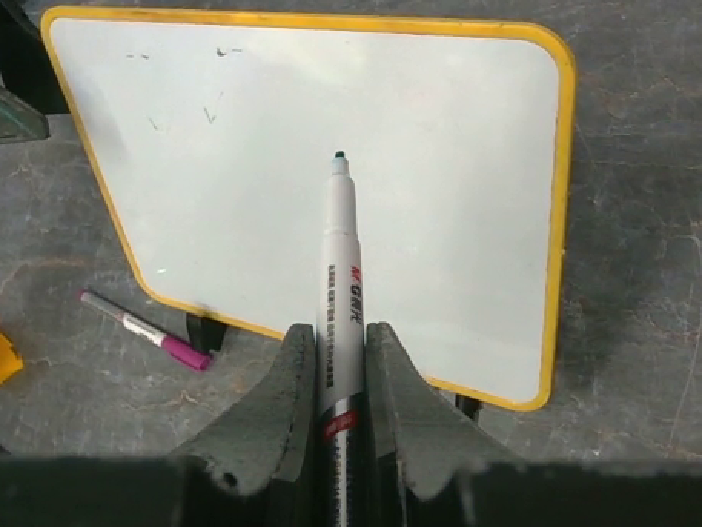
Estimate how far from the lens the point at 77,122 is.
Roughly 389 mm

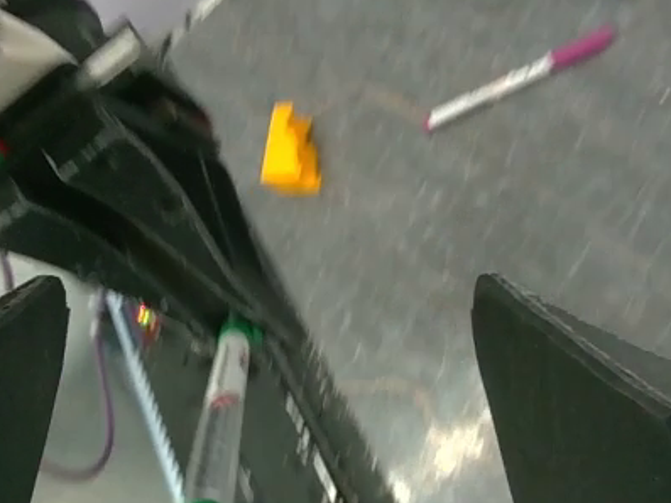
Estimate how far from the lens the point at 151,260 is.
Roughly 235 mm

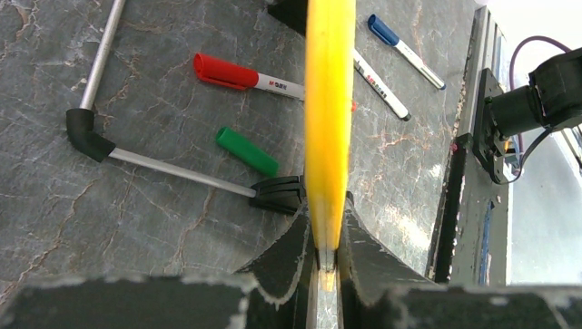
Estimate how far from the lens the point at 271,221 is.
Roughly 248 mm

